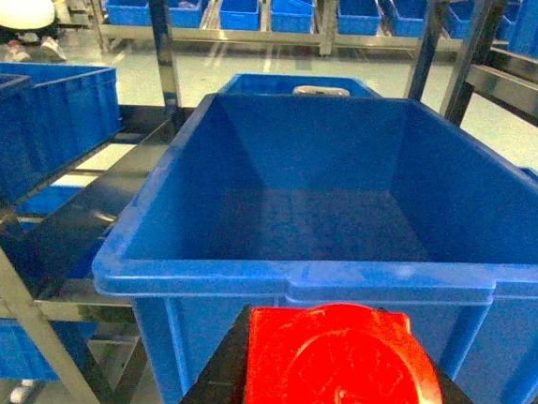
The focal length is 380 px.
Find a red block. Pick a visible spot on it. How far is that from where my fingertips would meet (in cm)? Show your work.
Where the fingertips would meet: at (314, 318), depth ~ 10.1 cm
Red block: at (342, 379), depth ~ 6.4 cm
Ahead = object depth - fingertip depth = 6.4 - 10.1 = -3.7 cm
Right of the fingertips ~ 0.2 cm
Down from the fingertips ~ 0.2 cm
Total distance = sqrt(ahead**2 + right**2 + down**2) = sqrt((-3.7)**2 + 0.2**2 + 0.2**2) = 3.7 cm
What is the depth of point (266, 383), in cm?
6.5
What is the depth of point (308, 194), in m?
0.69
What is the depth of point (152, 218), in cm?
28.5
